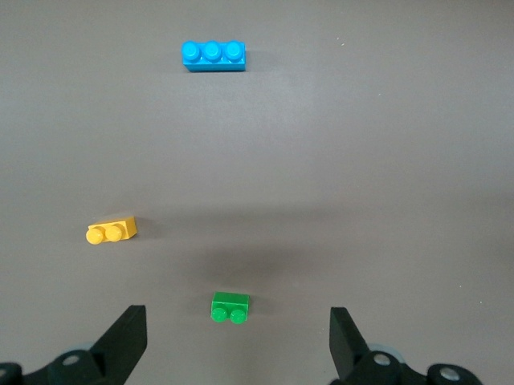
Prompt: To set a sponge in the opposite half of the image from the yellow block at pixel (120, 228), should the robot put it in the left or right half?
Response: right

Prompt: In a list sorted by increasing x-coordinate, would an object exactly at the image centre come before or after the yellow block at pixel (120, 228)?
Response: after

